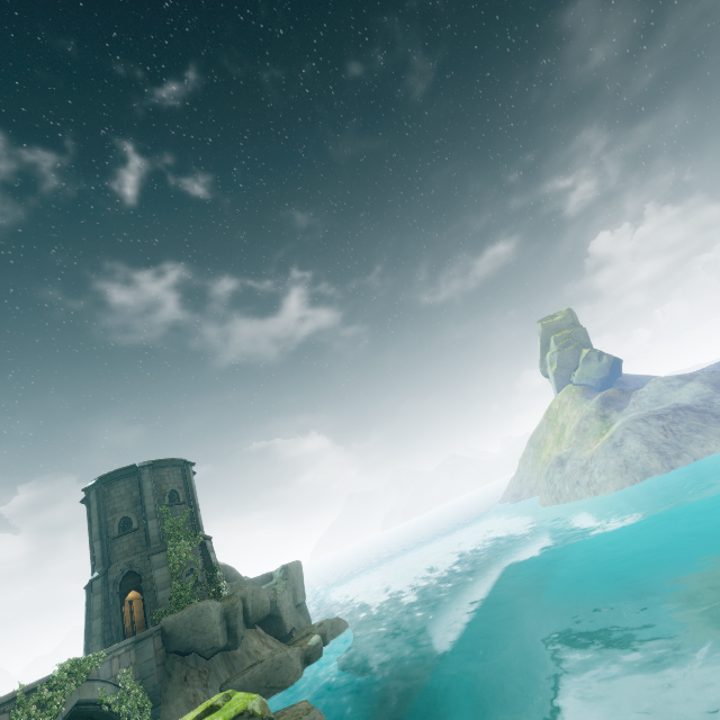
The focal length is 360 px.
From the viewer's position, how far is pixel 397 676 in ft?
85.4

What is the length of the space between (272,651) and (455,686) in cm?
1365

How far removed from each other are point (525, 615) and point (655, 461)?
1636 cm

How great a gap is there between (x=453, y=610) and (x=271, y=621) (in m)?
19.3

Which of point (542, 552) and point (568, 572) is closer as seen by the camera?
point (568, 572)

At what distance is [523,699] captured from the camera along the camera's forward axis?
23.5m

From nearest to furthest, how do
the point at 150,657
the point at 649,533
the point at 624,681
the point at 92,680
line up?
the point at 92,680
the point at 150,657
the point at 624,681
the point at 649,533

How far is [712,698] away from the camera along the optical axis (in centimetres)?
1667

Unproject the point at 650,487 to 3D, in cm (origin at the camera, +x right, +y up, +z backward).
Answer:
(2269, -996, -2809)

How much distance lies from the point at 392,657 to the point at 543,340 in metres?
54.7

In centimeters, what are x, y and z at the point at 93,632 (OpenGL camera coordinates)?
(-1484, -1522, -2008)

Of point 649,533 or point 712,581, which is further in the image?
point 649,533

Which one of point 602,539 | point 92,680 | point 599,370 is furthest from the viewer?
point 599,370

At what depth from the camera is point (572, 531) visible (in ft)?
105

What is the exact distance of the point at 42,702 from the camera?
11.9m

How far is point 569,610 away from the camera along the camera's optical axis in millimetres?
24156

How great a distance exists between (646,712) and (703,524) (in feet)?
36.8

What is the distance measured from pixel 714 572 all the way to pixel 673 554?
2.37 m

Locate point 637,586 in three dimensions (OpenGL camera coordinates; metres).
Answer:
(17.36, -14.19, -22.53)

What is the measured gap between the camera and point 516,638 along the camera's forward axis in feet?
91.7

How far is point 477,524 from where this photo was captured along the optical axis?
2539 inches

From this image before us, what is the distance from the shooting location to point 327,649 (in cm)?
2277

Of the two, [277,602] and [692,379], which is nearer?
[277,602]
